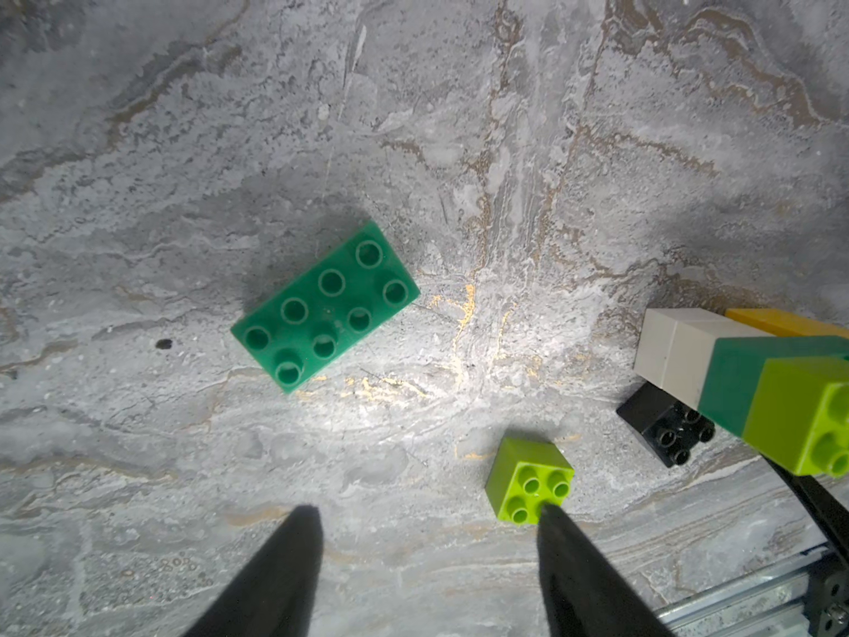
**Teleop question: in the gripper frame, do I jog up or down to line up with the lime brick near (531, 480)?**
down

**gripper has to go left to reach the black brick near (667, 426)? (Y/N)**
N

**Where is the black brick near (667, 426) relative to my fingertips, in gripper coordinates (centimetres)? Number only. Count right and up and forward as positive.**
(11.6, -3.9, 8.0)

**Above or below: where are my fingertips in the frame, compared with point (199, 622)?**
above

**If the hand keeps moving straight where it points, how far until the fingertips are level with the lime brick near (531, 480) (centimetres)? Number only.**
6.1

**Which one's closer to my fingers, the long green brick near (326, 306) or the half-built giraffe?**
long green brick

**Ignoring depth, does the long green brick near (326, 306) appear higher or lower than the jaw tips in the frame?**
higher

